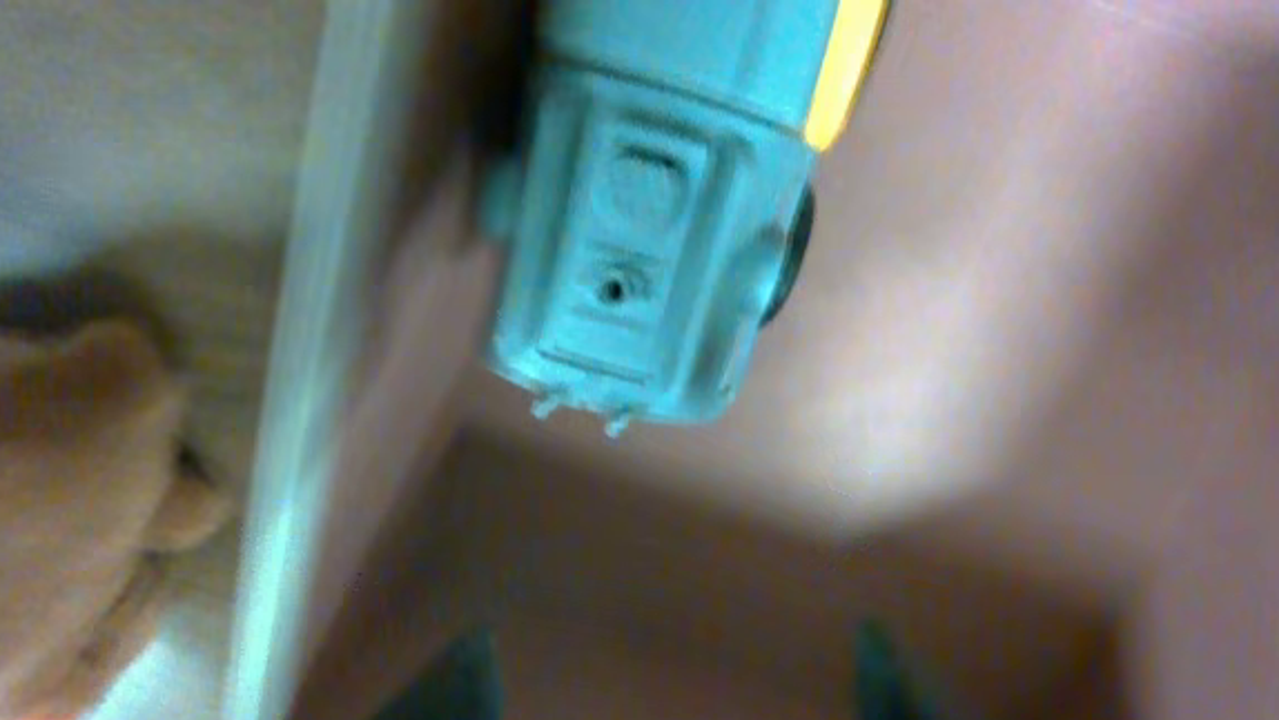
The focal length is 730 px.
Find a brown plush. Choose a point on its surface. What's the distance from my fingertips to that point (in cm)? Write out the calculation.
Where the fingertips would meet: pixel (656, 664), depth ≈ 9.5 cm
Brown plush: pixel (81, 500), depth ≈ 16.9 cm
Forward = object depth - fingertip depth = 16.9 - 9.5 = 7.4 cm
Right of the fingertips ≈ -13.6 cm
Down from the fingertips ≈ -1.1 cm
Distance = √(forward² + right² + down²) = √(7.4² + (-13.6)² + (-1.1)²) = 15.5 cm
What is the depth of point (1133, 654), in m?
0.188
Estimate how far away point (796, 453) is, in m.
0.191
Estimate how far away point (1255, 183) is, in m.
0.162
